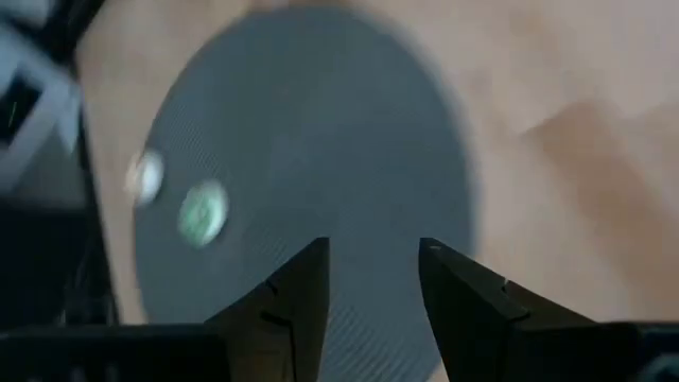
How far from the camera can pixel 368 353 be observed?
22.6 centimetres

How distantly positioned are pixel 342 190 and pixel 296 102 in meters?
0.09

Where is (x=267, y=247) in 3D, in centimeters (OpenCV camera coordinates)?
(-6.3, 4.6, 28.3)

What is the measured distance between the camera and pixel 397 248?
0.22 meters

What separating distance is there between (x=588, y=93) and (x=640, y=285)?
9.7 centimetres

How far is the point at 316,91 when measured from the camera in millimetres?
271

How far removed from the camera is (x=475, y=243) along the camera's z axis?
19.9 centimetres

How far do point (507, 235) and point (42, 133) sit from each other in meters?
0.73

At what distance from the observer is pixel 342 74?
26.0 cm

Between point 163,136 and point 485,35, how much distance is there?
33.9 centimetres

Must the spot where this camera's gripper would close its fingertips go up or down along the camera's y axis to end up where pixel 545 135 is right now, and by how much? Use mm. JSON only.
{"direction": "up", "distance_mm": 49}

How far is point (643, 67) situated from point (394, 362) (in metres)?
0.21

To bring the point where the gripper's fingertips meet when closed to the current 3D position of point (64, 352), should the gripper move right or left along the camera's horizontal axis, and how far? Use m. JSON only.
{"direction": "left", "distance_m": 0.039}

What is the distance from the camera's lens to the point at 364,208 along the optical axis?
0.24 m

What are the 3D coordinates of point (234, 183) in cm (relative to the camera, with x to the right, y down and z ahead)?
(-9.9, -0.8, 31.2)

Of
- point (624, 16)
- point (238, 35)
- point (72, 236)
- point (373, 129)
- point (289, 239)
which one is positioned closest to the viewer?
point (624, 16)

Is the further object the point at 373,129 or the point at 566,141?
the point at 373,129

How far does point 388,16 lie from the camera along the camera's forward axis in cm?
24.5

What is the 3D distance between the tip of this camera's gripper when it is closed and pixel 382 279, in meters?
0.12

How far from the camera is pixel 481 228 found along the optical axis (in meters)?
0.20

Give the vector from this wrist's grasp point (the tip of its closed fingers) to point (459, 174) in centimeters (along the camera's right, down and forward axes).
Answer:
(5.9, -2.9, 9.8)

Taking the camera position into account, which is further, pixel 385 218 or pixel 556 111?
pixel 385 218

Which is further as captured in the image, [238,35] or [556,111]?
[238,35]

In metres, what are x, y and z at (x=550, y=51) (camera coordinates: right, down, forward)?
(0.114, -0.078, 0.189)

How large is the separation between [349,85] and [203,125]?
0.17m

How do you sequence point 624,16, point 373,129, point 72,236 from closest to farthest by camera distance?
point 624,16
point 373,129
point 72,236

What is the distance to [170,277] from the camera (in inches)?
13.75
